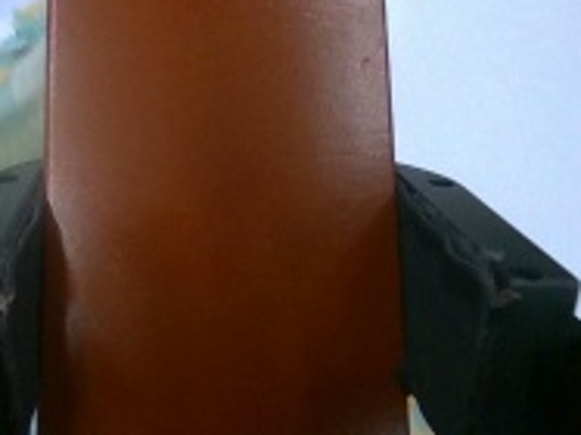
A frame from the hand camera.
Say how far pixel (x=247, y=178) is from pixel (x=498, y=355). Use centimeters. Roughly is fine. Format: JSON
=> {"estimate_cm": 4}
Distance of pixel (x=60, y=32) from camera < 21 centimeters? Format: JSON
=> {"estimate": true}
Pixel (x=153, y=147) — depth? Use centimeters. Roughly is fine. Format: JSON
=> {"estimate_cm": 9}
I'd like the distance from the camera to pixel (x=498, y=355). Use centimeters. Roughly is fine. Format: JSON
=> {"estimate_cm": 8}
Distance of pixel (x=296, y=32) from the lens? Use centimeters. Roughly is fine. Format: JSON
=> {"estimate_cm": 9}
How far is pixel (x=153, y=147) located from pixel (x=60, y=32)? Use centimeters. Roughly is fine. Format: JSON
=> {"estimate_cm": 2}
